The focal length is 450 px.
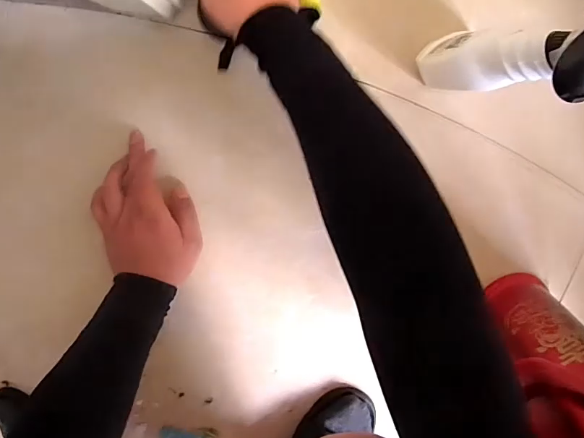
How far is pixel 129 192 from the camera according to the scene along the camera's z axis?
42.2cm

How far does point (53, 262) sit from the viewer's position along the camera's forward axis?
48.6 cm

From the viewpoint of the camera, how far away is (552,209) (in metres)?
0.496

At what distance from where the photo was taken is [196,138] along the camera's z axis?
459 mm

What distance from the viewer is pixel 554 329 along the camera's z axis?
42.5 cm

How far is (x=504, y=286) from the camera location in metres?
0.518

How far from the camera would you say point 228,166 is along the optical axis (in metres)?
0.473

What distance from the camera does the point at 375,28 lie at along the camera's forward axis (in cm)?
43.8
